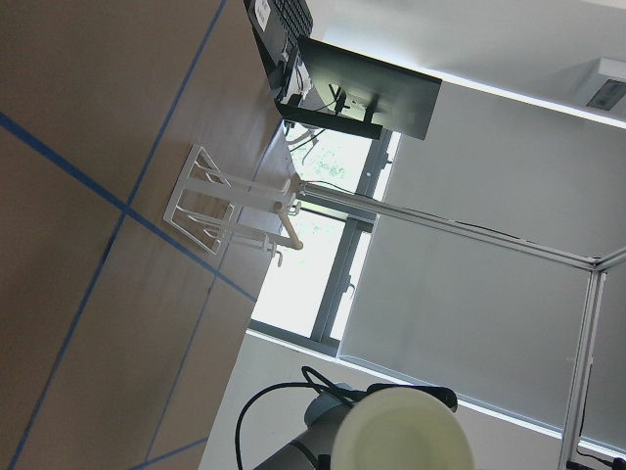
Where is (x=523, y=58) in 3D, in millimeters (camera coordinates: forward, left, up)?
(2373, -1099, 937)

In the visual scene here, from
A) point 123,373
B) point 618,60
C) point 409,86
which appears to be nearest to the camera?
point 123,373

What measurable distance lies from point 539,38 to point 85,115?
2.350 metres

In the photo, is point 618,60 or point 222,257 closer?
point 222,257

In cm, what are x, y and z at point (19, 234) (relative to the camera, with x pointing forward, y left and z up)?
(44.5, 28.9, 0.3)

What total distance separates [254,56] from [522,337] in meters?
2.121

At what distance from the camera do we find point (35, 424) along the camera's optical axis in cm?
54.8

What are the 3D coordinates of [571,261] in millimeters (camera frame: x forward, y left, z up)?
(1293, -735, -69)

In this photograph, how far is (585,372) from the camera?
1.229 metres

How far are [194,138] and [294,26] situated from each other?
69.6 cm

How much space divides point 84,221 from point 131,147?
0.369ft

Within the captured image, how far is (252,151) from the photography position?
997 millimetres

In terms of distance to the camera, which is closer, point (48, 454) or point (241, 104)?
point (48, 454)

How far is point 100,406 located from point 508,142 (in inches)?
101.66

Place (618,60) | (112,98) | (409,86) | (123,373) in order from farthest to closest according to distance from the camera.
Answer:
1. (618,60)
2. (409,86)
3. (123,373)
4. (112,98)

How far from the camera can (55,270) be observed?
508mm

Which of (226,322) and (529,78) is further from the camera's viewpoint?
(529,78)

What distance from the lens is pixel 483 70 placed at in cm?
257.3

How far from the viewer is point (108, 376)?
67.6 centimetres

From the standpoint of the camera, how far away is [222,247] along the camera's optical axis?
0.983m

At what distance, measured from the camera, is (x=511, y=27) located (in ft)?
7.254

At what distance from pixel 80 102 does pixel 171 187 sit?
23.7 cm

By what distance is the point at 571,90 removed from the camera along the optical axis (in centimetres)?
248.3
